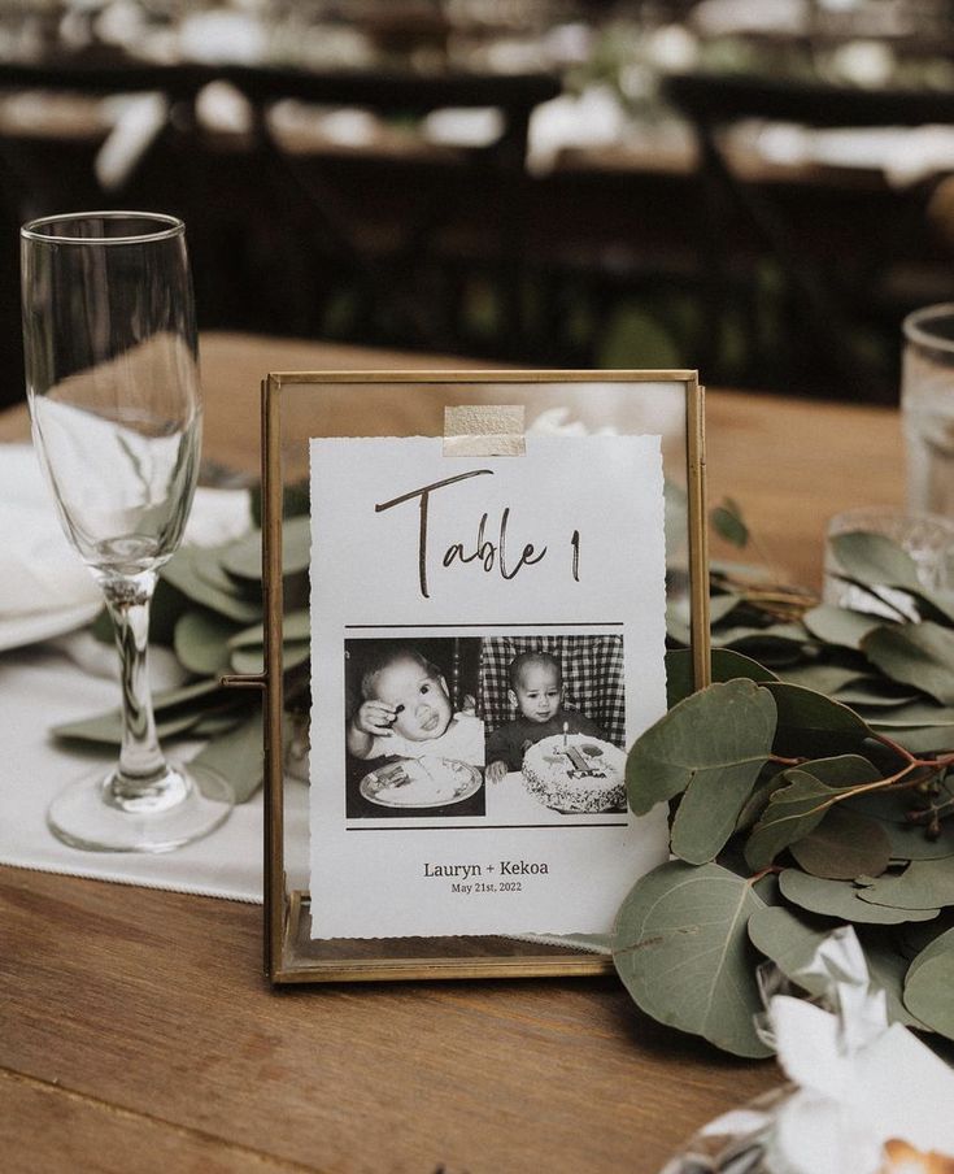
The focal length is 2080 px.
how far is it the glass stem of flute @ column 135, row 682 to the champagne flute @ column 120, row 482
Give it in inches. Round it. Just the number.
3

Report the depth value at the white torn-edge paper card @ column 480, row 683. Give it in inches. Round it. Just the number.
24

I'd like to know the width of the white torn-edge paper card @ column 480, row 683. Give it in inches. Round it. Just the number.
4

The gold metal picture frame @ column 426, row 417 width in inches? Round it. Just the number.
5

